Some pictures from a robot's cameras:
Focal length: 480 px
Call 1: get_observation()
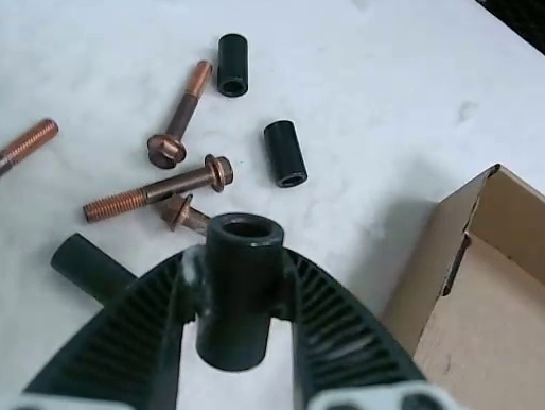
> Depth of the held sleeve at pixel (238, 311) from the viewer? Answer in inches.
about 4.8 inches
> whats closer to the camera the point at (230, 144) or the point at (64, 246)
the point at (64, 246)
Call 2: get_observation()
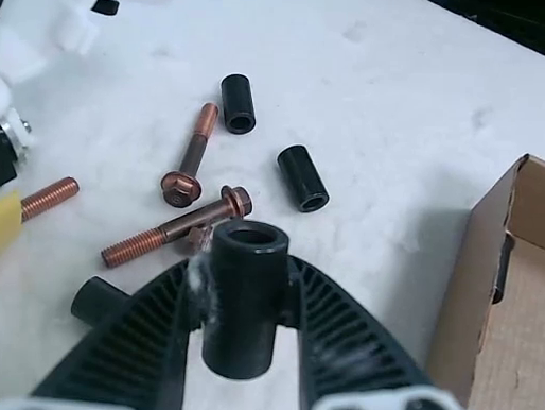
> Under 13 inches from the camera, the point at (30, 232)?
yes
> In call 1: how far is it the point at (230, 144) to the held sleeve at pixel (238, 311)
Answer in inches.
about 6.6 inches
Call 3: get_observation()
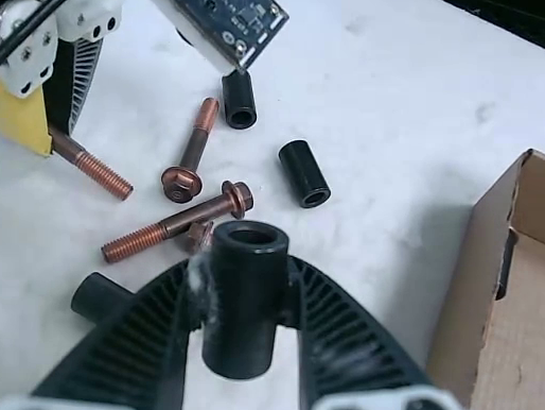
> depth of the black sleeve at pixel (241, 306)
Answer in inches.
about 4.7 inches
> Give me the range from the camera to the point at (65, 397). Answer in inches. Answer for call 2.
about 3.2 inches
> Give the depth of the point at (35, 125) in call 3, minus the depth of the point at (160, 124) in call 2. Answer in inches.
-3.0 inches
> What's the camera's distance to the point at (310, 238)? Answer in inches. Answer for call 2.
about 10.1 inches
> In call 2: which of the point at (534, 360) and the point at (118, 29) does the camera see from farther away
the point at (118, 29)
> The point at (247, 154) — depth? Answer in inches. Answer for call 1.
about 10.9 inches
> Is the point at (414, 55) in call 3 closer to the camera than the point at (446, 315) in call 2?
no
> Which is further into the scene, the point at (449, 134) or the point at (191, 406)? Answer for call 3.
the point at (449, 134)
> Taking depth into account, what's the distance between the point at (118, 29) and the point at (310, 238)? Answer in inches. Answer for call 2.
about 7.8 inches
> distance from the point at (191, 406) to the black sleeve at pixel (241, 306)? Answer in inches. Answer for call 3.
about 3.9 inches
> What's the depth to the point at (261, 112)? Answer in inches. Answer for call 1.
about 11.6 inches
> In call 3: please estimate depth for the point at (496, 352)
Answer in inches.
about 9.3 inches
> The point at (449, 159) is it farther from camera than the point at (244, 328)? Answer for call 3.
yes
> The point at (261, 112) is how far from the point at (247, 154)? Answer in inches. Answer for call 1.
about 1.3 inches
